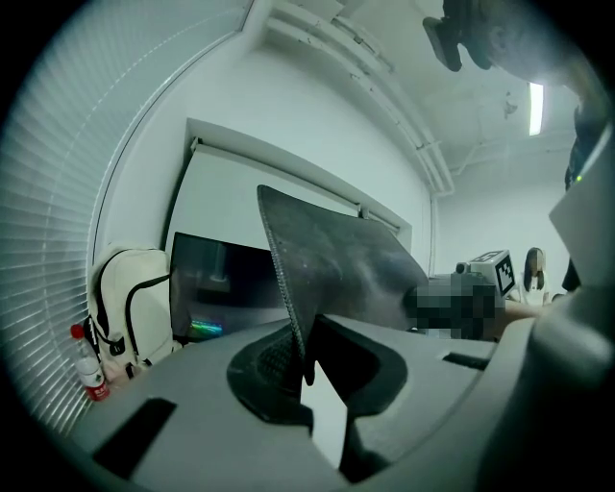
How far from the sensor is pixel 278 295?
0.513m

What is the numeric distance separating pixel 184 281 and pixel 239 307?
0.662ft

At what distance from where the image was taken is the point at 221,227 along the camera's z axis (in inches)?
28.18

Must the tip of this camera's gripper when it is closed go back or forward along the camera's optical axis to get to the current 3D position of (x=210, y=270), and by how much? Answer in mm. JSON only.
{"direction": "forward", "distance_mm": 292}

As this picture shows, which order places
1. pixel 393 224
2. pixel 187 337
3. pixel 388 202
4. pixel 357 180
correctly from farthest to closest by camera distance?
pixel 393 224 > pixel 388 202 > pixel 357 180 > pixel 187 337

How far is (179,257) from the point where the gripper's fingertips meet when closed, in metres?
0.468

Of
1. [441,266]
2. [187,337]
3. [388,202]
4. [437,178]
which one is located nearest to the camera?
[187,337]

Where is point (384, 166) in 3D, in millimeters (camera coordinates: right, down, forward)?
(790, -814, 1313)

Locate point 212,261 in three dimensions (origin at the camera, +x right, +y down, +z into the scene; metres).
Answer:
(-0.300, 0.054, 0.404)

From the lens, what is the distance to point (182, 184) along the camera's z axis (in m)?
0.598

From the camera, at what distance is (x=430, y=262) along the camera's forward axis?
2.081 metres

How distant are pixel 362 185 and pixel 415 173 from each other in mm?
1615

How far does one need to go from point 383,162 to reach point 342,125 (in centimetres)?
60.1

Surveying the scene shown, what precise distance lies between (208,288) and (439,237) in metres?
3.269

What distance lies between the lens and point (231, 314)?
0.433 meters

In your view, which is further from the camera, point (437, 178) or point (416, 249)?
point (437, 178)

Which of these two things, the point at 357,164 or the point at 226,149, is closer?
the point at 226,149

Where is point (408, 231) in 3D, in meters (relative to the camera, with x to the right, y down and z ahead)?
(1.245, -0.167, 1.606)

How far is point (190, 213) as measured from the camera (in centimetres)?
63.1

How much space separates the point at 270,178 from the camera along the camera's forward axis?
857 mm

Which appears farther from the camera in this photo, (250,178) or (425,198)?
(425,198)

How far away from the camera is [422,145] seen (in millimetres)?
1384

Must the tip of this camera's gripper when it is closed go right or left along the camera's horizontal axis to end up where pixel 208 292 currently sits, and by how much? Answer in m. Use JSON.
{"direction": "left", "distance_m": 0.331}

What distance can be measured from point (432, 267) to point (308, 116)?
2.796 m

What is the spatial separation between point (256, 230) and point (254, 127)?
0.589 metres

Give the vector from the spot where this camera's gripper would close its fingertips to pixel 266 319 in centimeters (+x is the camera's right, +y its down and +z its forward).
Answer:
(-16.6, 22.7, 38.5)

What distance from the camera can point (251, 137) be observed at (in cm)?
64.8
